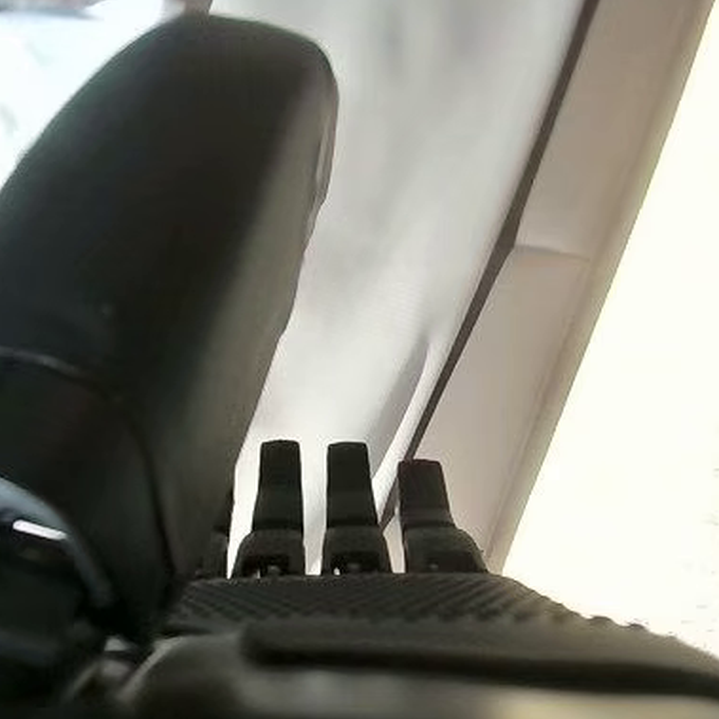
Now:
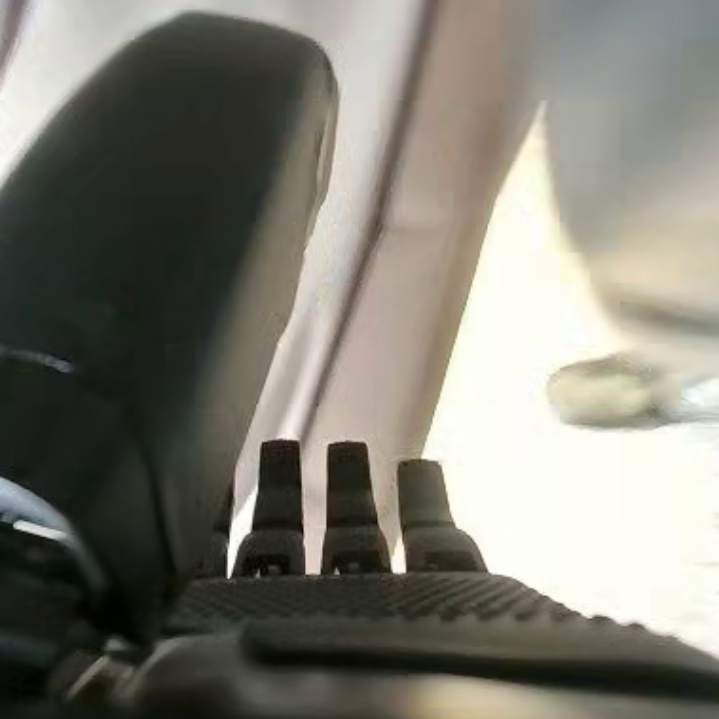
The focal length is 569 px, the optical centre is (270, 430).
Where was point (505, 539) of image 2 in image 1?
[592, 596]
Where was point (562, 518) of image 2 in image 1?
[656, 578]
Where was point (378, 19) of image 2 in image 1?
[486, 73]
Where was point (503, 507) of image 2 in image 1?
[590, 562]
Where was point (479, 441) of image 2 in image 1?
[565, 490]
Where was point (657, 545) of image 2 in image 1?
out of view
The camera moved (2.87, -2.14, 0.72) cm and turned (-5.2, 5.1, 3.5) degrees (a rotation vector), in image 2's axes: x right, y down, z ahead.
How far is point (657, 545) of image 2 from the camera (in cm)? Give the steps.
In image 1: out of view, so can't triangulate
Estimated depth ~ 55.6 cm
